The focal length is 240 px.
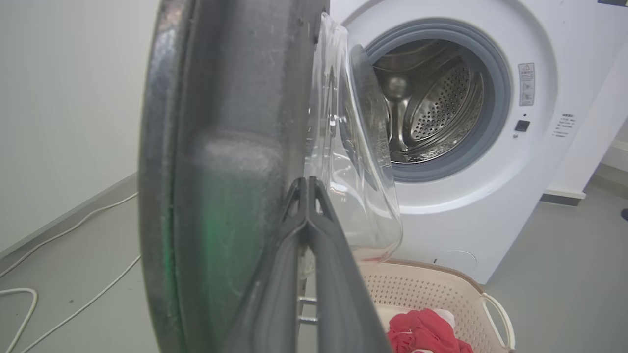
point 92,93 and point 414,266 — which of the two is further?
point 92,93

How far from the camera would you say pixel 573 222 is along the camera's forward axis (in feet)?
3.175

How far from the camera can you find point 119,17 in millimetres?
790

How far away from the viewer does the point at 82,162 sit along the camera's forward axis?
2.580 ft

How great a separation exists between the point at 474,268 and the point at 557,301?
28.7 centimetres

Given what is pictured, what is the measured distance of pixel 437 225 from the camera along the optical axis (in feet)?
1.984

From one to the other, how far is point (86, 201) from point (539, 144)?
132.3 cm

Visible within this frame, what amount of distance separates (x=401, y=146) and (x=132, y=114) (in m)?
1.005

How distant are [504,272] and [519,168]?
43.8 cm

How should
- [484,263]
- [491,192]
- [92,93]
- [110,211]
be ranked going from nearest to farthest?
[491,192] → [484,263] → [92,93] → [110,211]

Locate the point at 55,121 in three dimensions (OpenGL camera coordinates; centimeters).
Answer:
(-76.9, 14.3, -67.8)

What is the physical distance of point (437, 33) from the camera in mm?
440

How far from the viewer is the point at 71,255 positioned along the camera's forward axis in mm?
714

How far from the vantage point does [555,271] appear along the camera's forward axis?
0.742 metres

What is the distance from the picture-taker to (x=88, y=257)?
2.340 ft

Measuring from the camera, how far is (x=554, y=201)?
1.098m

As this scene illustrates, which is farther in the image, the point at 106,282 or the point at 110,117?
the point at 110,117

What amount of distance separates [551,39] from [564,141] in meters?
0.203

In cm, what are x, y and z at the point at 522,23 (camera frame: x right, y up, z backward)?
(36.6, 25.6, -39.9)

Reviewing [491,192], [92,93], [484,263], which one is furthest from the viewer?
[92,93]

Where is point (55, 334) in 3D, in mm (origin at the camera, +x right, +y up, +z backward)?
(-599, -384, -509)

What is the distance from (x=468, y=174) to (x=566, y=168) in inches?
35.65
